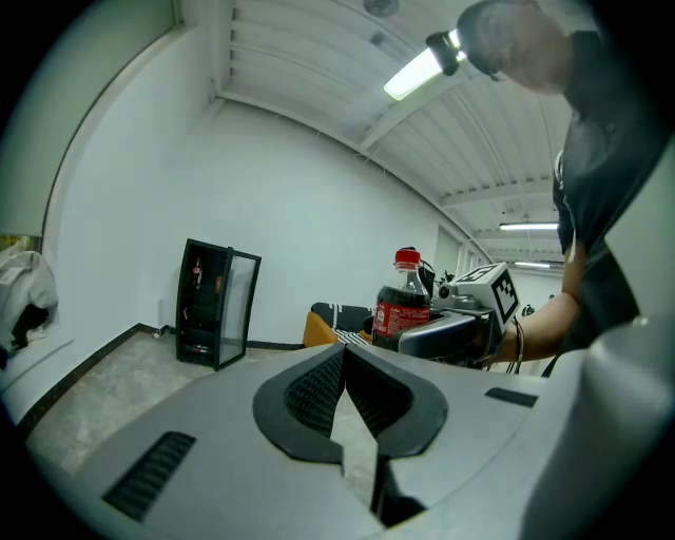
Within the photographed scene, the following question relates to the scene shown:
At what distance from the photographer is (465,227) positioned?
9.943 ft

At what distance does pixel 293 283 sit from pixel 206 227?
1.077 metres

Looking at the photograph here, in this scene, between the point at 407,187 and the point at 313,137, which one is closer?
the point at 313,137

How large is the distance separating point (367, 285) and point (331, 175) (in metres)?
1.492

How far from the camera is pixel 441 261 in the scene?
9.820 ft

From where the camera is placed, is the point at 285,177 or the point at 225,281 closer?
the point at 225,281

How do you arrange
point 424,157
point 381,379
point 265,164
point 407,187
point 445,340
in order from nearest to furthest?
point 381,379
point 445,340
point 265,164
point 424,157
point 407,187

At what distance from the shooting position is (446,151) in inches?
59.34

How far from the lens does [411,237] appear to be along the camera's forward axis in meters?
2.443

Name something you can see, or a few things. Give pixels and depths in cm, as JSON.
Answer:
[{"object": "bottle", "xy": [401, 311], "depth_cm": 15.4}]

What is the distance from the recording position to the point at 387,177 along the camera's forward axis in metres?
2.140

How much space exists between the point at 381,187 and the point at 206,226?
2219 millimetres

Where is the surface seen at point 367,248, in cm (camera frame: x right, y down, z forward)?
(38.3, -27.7, 208.8)

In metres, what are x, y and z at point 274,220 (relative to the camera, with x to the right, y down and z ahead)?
(-0.671, -0.507, 1.566)

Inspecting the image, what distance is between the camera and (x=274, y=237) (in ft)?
5.193

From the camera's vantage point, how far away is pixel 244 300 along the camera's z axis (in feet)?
4.503

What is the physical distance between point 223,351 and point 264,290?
72.8 cm

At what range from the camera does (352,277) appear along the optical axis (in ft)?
6.654
